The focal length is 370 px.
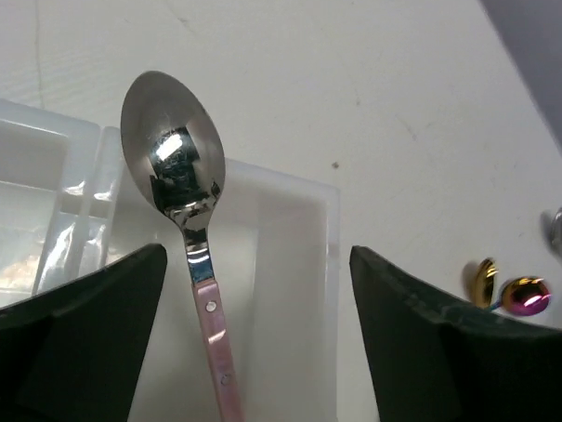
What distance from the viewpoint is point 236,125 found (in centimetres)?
26.0

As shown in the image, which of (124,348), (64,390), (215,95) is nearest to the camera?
(64,390)

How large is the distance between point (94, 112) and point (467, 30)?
44.1cm

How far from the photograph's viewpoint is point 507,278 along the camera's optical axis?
14.84 inches

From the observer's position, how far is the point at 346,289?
0.908 feet

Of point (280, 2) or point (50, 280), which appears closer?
point (50, 280)

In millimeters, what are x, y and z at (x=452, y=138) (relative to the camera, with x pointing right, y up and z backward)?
(178, 75, -383)

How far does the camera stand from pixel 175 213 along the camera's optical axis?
144 millimetres

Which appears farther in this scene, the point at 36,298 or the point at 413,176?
the point at 413,176

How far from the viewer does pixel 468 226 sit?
365mm

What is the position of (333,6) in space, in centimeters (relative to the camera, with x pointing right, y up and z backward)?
(4.8, 18.8, -33.7)

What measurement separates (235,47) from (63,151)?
0.17 m

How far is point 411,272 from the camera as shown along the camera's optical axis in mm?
313

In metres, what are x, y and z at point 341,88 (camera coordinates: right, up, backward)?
(0.053, 0.106, -0.320)

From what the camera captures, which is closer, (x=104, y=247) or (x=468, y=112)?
(x=104, y=247)

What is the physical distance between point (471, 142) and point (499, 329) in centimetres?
38.3

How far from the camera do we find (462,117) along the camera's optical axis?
0.40m

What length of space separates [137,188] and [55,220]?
3.1cm

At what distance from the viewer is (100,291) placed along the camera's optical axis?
0.10m

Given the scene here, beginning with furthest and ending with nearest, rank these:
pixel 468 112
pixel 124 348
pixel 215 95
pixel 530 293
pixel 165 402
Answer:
pixel 468 112 → pixel 530 293 → pixel 215 95 → pixel 165 402 → pixel 124 348

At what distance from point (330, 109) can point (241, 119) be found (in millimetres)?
85

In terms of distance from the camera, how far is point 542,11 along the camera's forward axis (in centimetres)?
52.9

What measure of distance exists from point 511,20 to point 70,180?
604 mm
